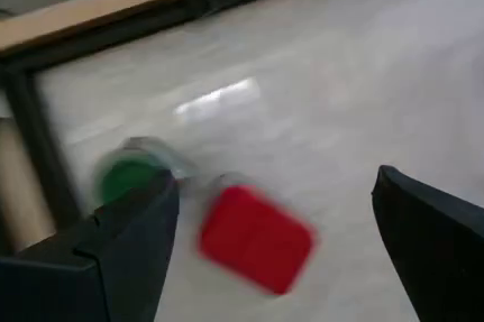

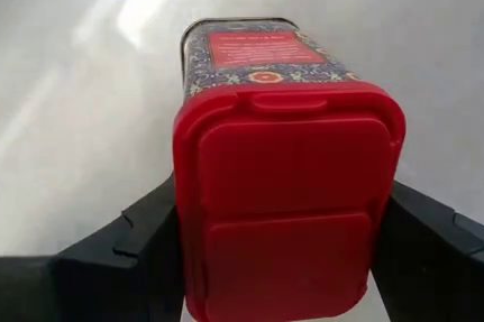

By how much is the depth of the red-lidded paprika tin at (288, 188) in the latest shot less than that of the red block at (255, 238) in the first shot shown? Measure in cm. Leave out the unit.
14.5

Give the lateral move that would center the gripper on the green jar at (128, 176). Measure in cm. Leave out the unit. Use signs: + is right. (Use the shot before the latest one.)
-6.6

